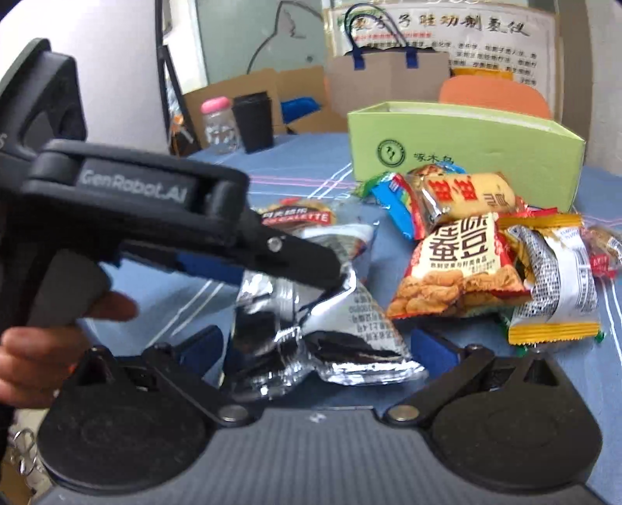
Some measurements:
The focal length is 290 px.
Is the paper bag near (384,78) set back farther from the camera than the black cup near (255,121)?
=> yes
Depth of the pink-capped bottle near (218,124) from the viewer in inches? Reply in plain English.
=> The distance between the lens and the pink-capped bottle near (218,124) is 22.6 inches.
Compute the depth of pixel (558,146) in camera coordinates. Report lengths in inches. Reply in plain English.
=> Seen from the camera, pixel (558,146) lies at a depth of 8.2 inches.
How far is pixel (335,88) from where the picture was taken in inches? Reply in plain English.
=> The camera sees pixel (335,88) at a depth of 34.7 inches.
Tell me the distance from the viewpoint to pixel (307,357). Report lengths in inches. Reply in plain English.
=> From the lens, pixel (307,357) is about 4.7 inches away.
